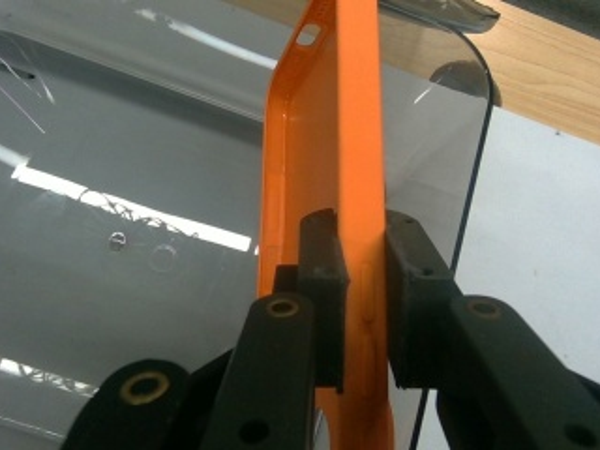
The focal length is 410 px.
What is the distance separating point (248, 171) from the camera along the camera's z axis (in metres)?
0.206

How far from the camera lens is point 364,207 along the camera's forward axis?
92 mm

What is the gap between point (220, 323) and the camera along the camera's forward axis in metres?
0.188

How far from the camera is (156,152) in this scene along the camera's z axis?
204 millimetres

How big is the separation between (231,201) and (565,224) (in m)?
0.182

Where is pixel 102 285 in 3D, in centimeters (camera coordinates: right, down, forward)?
(-8.8, 2.7, 18.6)

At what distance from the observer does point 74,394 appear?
17.4 centimetres

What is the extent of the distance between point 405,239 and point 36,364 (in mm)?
169

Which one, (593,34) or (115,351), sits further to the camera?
(593,34)

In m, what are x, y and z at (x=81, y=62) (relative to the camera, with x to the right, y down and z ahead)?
(-0.111, -0.083, 0.211)

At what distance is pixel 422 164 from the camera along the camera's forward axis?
218 mm

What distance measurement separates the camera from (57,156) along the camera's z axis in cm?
19.8

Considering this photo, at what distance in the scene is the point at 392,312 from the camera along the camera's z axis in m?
0.082

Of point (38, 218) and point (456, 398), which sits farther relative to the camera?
point (38, 218)

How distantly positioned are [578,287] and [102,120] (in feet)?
0.857

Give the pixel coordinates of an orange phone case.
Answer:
(334, 141)

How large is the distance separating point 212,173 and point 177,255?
0.144ft

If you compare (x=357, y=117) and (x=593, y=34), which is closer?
(x=357, y=117)
